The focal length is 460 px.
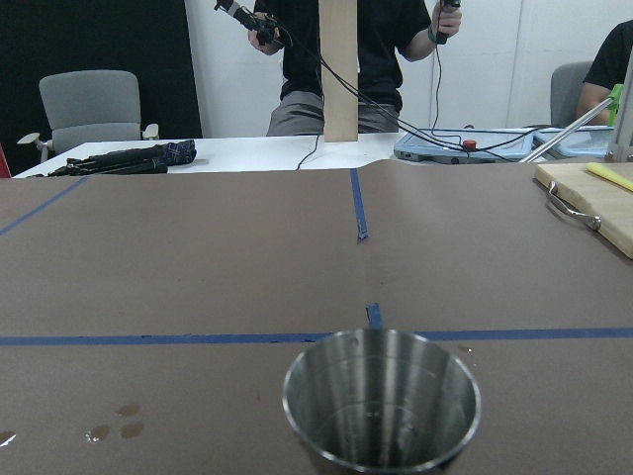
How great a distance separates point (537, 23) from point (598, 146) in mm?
1637

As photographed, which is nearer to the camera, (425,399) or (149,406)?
(425,399)

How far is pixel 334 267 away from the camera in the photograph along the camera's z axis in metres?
0.41

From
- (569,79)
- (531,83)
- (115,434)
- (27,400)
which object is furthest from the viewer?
(531,83)

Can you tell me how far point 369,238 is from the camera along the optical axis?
46.2 centimetres

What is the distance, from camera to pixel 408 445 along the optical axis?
13.9 centimetres

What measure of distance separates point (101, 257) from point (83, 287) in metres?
0.06

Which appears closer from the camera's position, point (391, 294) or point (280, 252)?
point (391, 294)

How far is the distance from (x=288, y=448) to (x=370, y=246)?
9.46 inches

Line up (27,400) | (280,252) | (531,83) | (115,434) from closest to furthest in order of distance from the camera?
(115,434) < (27,400) < (280,252) < (531,83)

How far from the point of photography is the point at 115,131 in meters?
2.22

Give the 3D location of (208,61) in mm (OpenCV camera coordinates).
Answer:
(-561, -918, 2368)

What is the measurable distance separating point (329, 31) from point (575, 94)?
108.3cm

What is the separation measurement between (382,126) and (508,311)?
4.147ft

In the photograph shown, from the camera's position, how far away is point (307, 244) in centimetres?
45.7

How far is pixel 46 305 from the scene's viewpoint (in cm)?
37.6

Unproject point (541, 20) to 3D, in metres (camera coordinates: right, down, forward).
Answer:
(1.119, -1.096, 2.285)

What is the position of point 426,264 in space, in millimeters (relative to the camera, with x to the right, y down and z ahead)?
(98, 22, 411)

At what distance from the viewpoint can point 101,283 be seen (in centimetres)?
40.5

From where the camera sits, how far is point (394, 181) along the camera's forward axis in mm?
620

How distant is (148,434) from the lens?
0.824ft

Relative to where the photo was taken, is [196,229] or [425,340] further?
[196,229]

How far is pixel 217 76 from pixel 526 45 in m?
1.59
